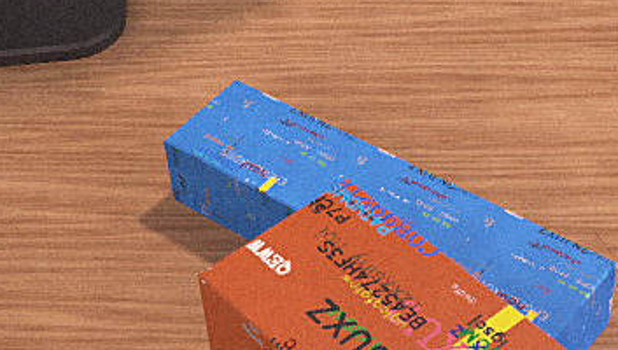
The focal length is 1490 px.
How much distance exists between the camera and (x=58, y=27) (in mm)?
721

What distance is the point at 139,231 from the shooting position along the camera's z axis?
0.63 metres

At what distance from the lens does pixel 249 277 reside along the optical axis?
0.52 metres

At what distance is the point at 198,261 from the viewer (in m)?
0.62

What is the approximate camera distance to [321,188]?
0.59 metres

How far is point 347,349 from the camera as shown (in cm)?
49.0

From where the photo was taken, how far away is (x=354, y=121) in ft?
2.21

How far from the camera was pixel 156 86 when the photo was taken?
700mm
